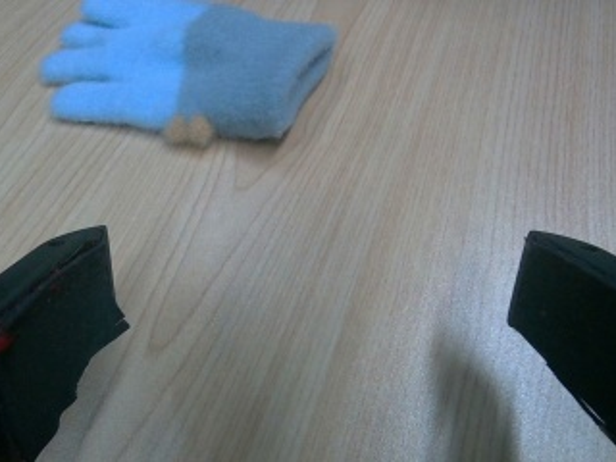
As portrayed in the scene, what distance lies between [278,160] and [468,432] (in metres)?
0.10

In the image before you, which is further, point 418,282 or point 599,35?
point 599,35

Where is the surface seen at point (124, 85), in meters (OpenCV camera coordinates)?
(-0.075, -0.059, 0.163)

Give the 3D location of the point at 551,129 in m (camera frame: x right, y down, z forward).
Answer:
(0.085, -0.035, 0.153)

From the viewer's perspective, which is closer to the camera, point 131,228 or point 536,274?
point 536,274

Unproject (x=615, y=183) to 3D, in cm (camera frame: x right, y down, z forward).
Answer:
(9.7, -1.5, 14.0)

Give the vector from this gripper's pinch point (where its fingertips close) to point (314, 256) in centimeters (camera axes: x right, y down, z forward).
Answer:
(0.2, 0.0, 1.5)

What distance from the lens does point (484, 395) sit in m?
0.11

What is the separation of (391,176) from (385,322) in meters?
0.05

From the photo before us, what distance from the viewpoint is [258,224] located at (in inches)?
5.34

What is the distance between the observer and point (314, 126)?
15.8cm

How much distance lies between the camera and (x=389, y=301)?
12.1 cm

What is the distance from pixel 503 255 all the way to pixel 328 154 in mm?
65

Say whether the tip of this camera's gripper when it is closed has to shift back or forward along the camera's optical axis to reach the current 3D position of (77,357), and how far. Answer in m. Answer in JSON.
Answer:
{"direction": "back", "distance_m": 0.041}

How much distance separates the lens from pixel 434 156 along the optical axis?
149 millimetres

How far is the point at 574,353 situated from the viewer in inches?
3.02

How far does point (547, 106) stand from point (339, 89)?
7.6cm

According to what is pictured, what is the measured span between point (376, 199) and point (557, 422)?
0.08 m

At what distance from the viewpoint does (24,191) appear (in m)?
0.15

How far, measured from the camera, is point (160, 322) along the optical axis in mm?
119

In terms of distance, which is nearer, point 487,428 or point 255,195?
point 487,428

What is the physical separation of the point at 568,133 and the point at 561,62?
0.128 feet

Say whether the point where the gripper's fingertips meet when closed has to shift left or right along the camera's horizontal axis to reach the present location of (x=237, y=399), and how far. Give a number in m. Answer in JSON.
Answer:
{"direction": "left", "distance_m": 0.018}

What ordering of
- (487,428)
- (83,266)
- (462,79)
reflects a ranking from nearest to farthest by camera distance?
(83,266) → (487,428) → (462,79)

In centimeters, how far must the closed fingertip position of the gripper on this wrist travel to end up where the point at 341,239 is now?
2.1

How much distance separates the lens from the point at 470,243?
0.427 ft

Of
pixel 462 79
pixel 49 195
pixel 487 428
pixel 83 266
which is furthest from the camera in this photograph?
pixel 462 79
